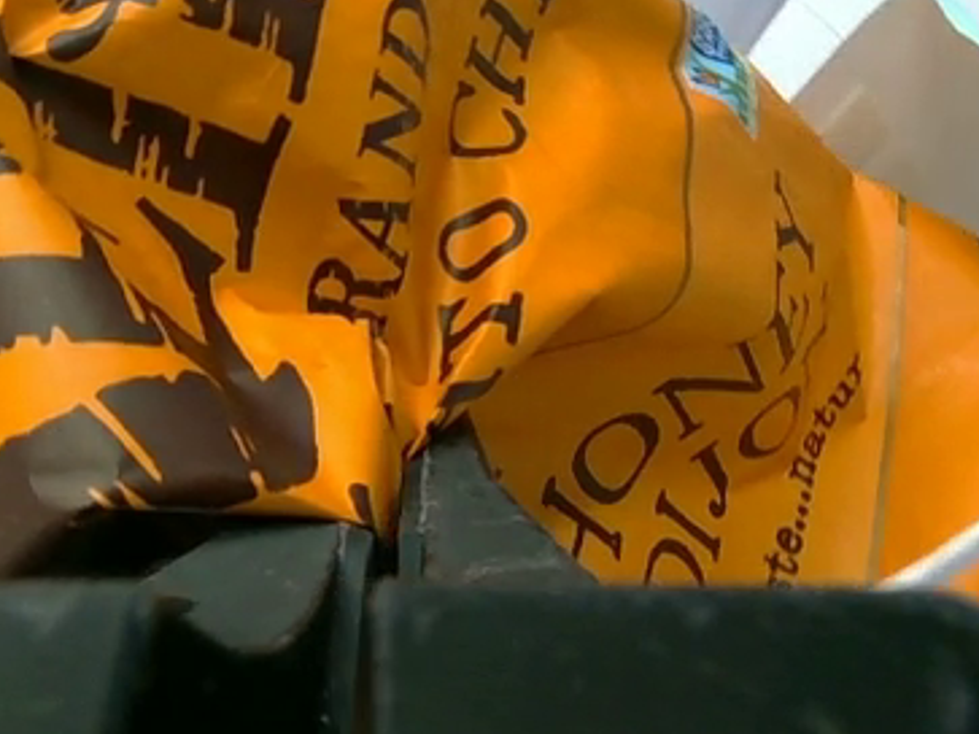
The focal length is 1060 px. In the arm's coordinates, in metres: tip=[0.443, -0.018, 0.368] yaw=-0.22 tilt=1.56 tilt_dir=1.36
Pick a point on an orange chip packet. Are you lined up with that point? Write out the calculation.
Orange chip packet: at (179, 147)
Going straight down, the gripper lands at: (410, 418)
Offset right in the image ≈ 0.016 m (as if seen from straight overhead; perspective puts the point's pixel left of the landing spot)
Offset up in the image ≈ 0.002 m
Image right, in the arm's axes = (cos(yaw), sin(yaw)) = (cos(-0.22), sin(-0.22)) = (0.976, -0.218)
Image up, in the arm's axes = (-sin(yaw), cos(yaw)) = (0.218, 0.976)
Move = offset right · image right + offset up · image up = 0.016 · (0.976, -0.218) + 0.002 · (0.218, 0.976) = (0.016, -0.002) m
Goal = tip + move = (0.443, -0.018) + (0.016, -0.002) = (0.459, -0.020) m
Distance to move = √(0.016² + (-0.002)²) = 0.016 m
Lined up (within 0.02 m)? 0.016 < 0.02, so yes
